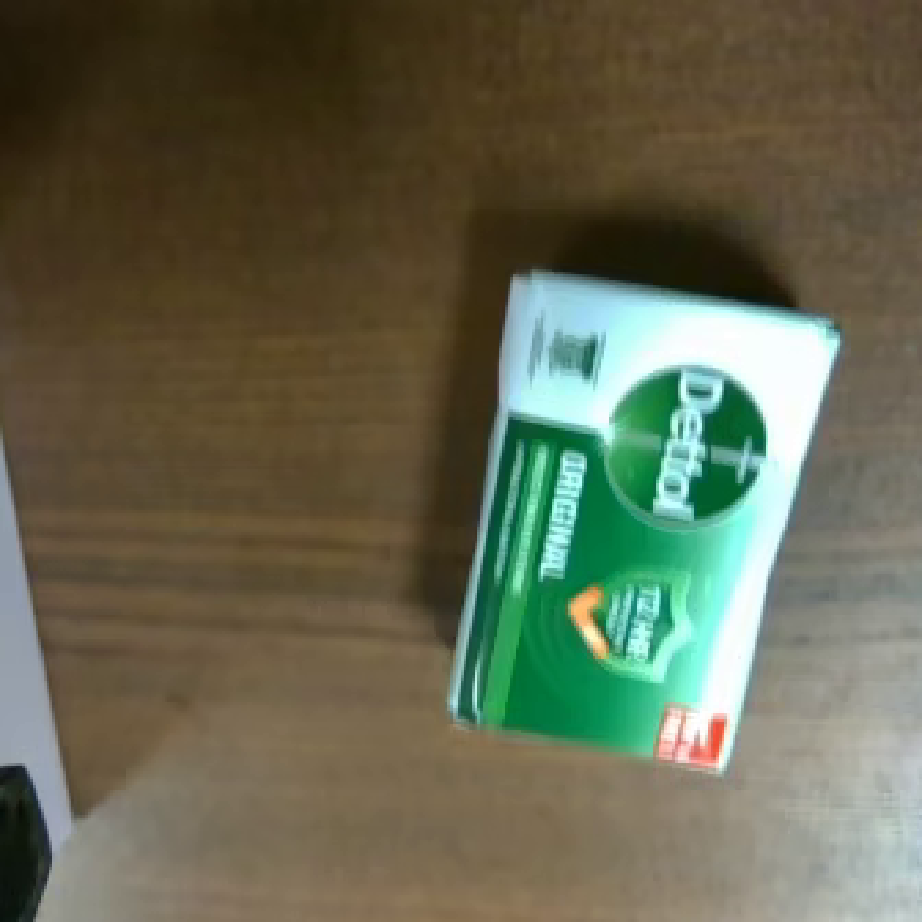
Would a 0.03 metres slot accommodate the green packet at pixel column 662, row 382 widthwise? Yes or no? No
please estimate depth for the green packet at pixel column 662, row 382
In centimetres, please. 15.3 centimetres
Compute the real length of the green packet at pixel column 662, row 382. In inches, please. 3.4 inches
